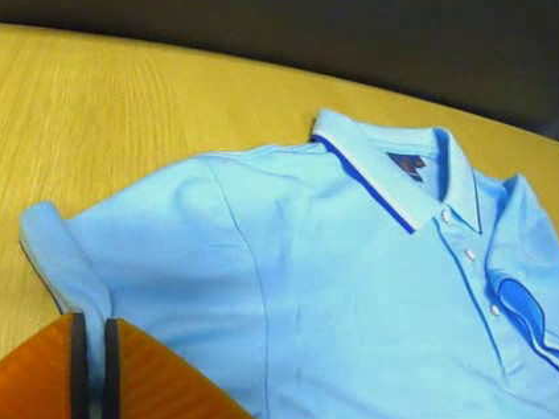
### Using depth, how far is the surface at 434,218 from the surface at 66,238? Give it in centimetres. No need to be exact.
24 cm

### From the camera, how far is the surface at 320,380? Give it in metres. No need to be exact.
0.17 m

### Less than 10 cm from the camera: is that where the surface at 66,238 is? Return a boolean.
False

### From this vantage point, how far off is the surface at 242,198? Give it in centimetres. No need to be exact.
22 cm

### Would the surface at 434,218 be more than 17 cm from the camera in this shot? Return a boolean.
True

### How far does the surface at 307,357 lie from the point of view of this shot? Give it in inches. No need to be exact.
7 in

